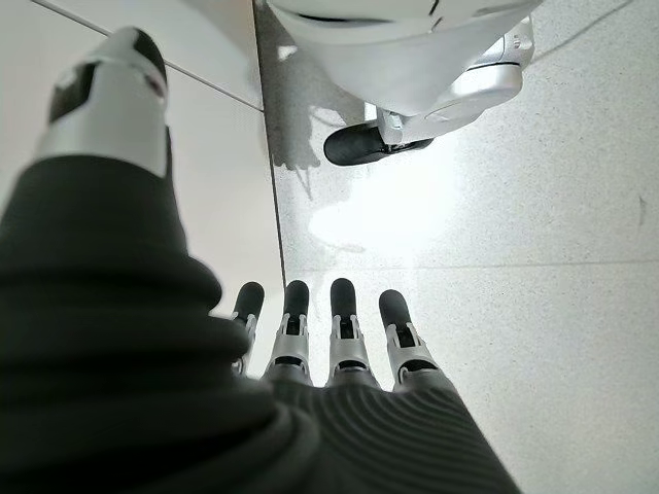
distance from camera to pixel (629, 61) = 20 inches.
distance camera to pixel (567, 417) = 25 inches.
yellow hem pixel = Yellow hem not found.
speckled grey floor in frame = Yes.
